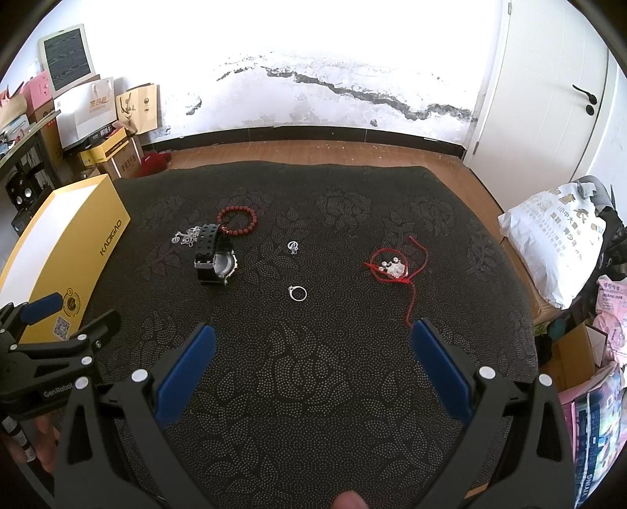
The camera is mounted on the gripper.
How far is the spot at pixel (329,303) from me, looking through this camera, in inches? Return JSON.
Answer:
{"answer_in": 10.7}
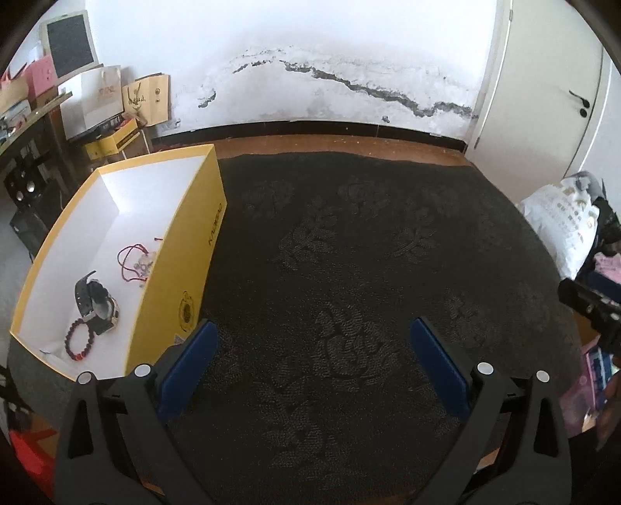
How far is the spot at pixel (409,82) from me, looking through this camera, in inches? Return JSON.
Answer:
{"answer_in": 47.9}
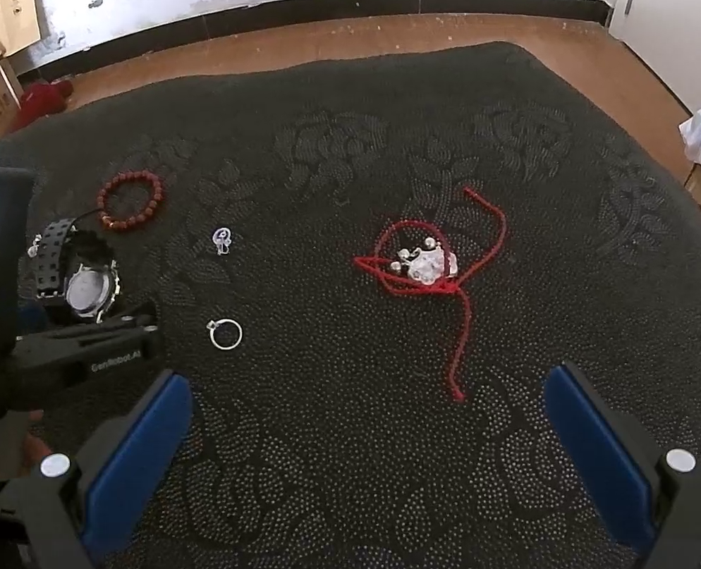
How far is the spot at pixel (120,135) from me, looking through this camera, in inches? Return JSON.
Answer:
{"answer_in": 14.5}
